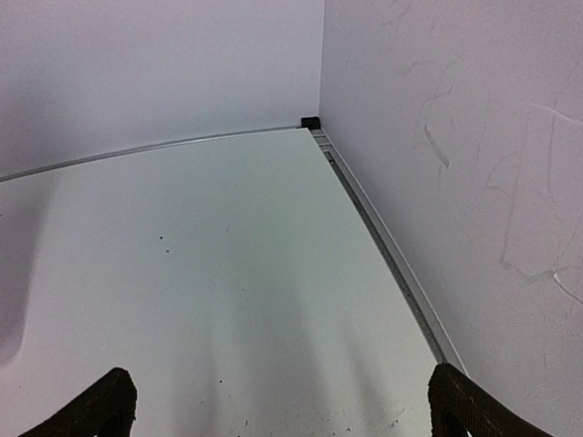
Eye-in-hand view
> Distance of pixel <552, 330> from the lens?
158 millimetres
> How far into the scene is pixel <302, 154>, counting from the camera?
446 millimetres
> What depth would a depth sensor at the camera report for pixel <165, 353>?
235 millimetres
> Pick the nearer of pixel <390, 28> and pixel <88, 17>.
Pixel <390, 28>
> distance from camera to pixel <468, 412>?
63 millimetres
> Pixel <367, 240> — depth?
328 millimetres
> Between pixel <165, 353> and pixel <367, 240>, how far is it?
210 millimetres
